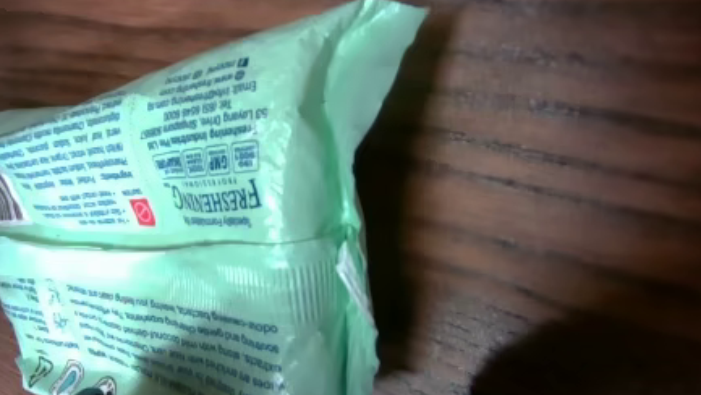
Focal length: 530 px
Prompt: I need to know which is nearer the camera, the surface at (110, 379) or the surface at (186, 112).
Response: Depth-wise, of the surface at (110, 379) and the surface at (186, 112), the nearer is the surface at (186, 112).

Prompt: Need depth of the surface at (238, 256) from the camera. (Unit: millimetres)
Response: In this image, the depth of the surface at (238, 256) is roughly 80 mm.

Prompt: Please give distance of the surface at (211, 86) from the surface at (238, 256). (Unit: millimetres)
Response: The surface at (211, 86) and the surface at (238, 256) are 26 mm apart.

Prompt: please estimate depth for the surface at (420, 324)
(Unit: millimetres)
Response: In camera coordinates, the surface at (420, 324) has a depth of 96 mm.

